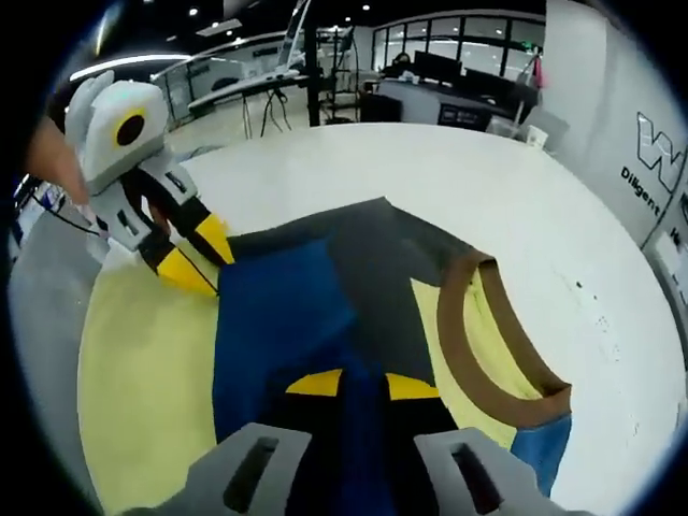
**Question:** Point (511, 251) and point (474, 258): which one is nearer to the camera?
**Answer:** Point (474, 258).

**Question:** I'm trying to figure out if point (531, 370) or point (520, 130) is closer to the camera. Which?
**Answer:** Point (531, 370).

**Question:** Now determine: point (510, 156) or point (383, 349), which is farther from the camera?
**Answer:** Point (510, 156).

